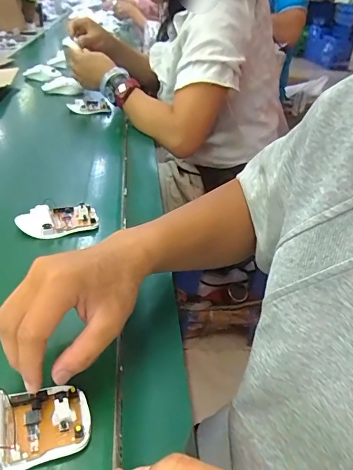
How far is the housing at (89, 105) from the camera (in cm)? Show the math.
Edge pixels: (67, 106), (111, 106)
True size ≈ 9.9 cm
Size in pixels = 111 - 67 = 44 px
Focal length ≈ 390 px
Distance = focal length × true size / size in pixels = 390 × 9.9 / 44 = 87.8 cm
